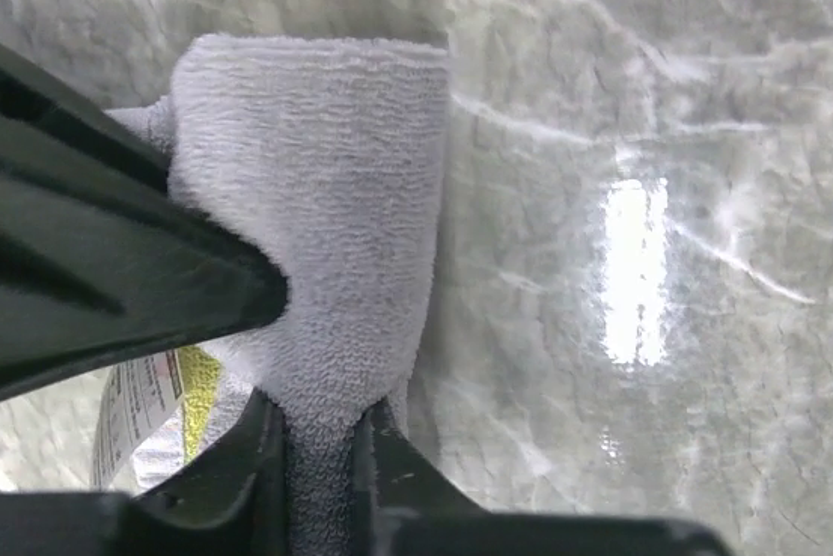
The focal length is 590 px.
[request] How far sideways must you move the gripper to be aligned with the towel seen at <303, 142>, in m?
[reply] Left by 0.005m
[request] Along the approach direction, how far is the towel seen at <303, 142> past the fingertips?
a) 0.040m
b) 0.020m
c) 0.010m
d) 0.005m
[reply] b)
